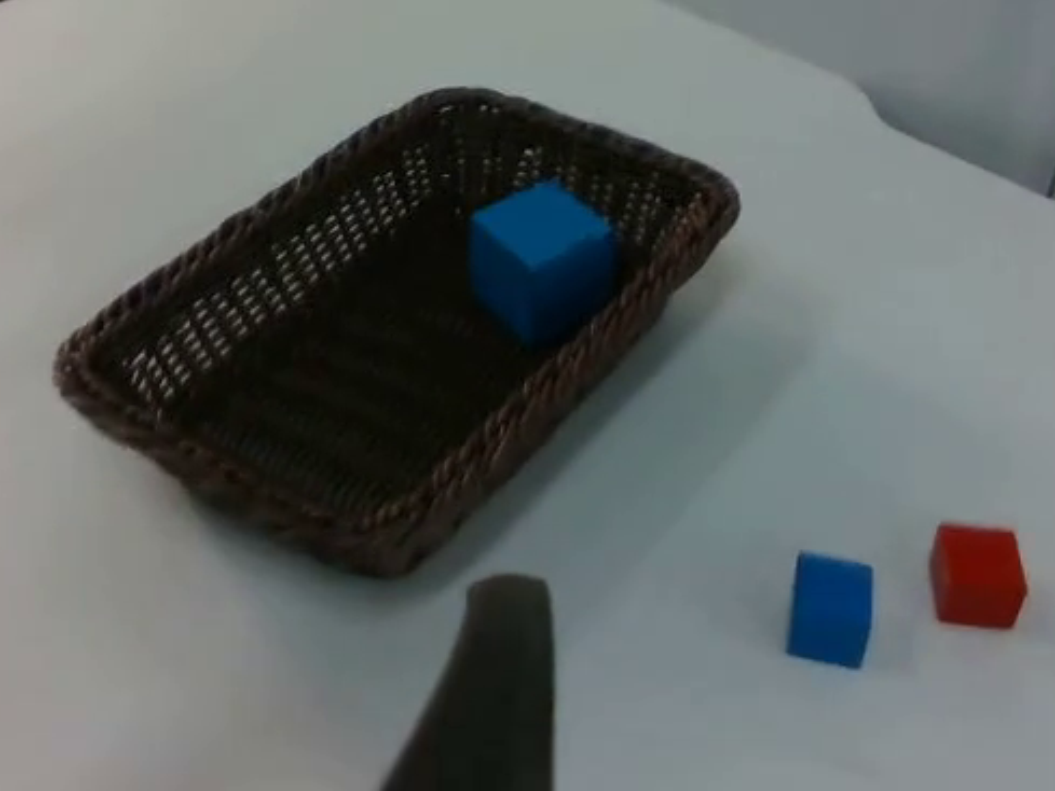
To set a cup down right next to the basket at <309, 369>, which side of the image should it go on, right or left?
Left.
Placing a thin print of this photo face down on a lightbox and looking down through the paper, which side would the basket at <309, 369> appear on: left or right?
Right.
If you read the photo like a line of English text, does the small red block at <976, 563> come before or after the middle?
After.
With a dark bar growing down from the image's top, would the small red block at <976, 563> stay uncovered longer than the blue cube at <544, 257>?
Yes.
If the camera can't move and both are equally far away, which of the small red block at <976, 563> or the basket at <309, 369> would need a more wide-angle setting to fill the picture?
The basket.
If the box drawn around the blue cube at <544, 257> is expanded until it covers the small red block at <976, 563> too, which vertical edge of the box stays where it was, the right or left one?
Left.
